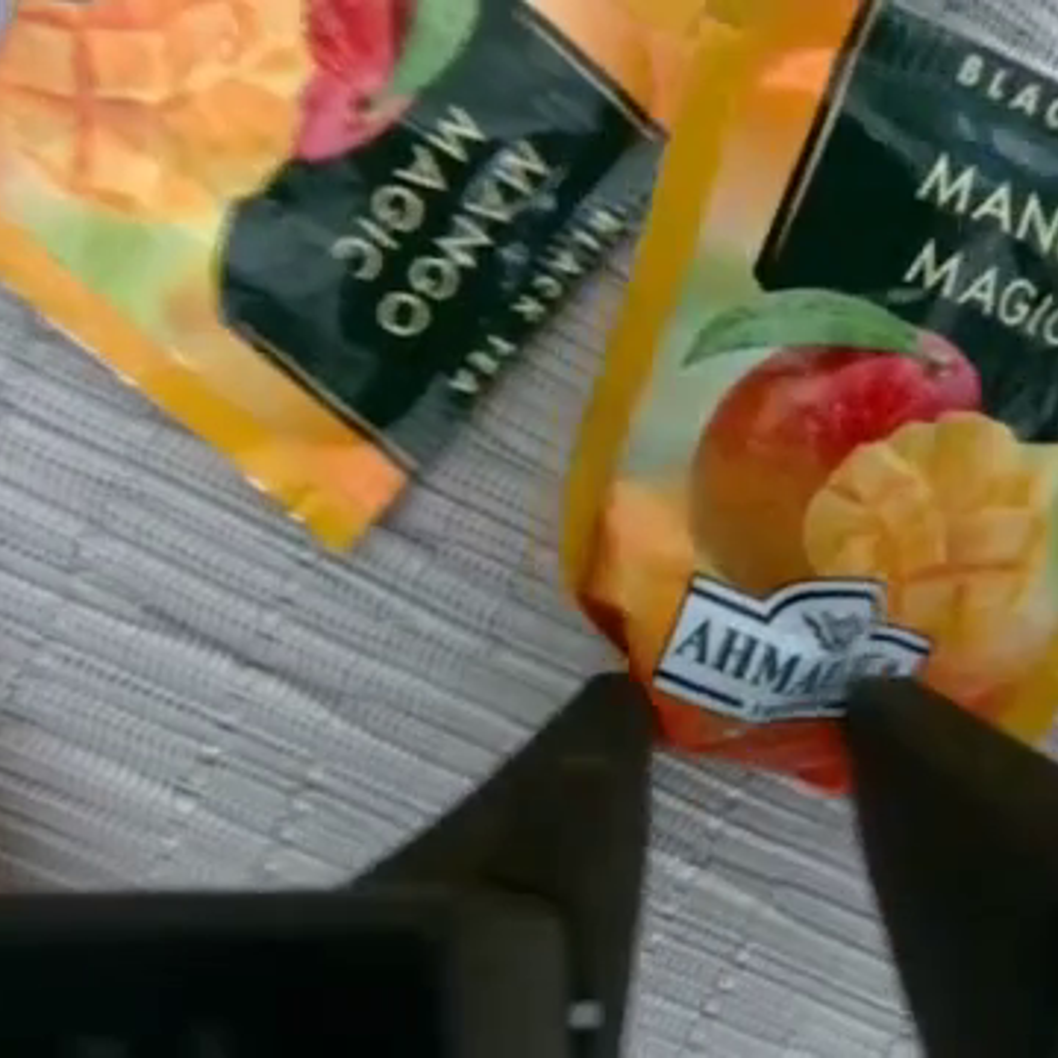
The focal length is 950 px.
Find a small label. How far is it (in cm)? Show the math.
Pixel: (765, 659)
Edge pixels: (669, 648), (927, 653)
Span in the image = √((927 - 669)² + (653 - 648)²) = 258 px
Physical span ≈ 2.5 cm
Distance = focal length · physical span / span in the image = 950 · 2.5 / 258 = 9.2 cm
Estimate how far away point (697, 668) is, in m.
0.09
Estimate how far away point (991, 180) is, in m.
0.08
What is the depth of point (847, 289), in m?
0.08
